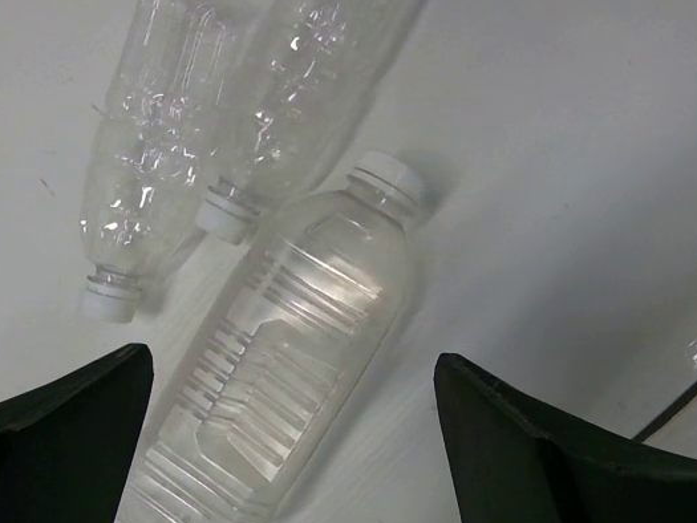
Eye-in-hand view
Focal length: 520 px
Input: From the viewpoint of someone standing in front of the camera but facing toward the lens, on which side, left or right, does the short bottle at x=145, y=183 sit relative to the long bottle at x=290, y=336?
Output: right
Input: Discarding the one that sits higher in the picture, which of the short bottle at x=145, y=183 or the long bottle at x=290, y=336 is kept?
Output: the long bottle
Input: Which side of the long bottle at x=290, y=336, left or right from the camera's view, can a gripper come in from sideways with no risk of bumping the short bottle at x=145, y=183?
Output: right
